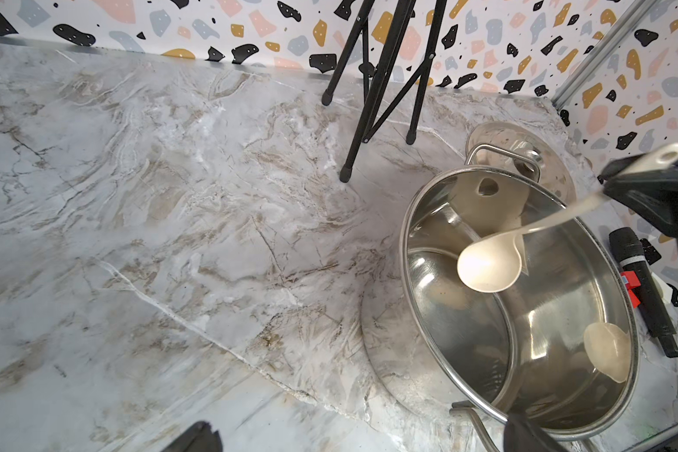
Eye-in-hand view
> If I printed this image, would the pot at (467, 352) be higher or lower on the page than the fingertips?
The pot at (467, 352) is higher in the image.
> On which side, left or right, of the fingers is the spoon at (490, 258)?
Confirmed: right.
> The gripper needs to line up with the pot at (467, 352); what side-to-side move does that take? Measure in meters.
0.152 meters right.
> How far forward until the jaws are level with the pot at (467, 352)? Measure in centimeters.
Looks like 26.3 centimeters.
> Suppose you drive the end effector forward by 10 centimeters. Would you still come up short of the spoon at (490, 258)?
yes
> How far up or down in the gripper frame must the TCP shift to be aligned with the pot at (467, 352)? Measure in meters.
For the arm to point straight at the pot at (467, 352), its up/down shift in the gripper frame is 0.204 meters down.
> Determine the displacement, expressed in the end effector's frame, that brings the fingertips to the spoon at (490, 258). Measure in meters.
Move 0.155 meters right, 0.062 meters down and 0.257 meters forward.
